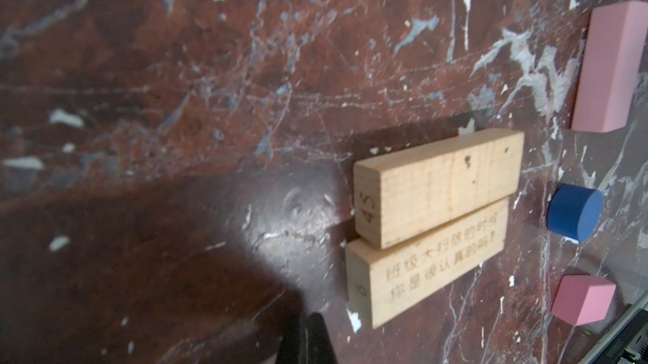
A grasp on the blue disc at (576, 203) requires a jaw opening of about 3.0 centimeters.
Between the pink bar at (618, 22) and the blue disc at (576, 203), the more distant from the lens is the blue disc.
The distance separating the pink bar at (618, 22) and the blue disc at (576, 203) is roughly 8.9 centimeters.
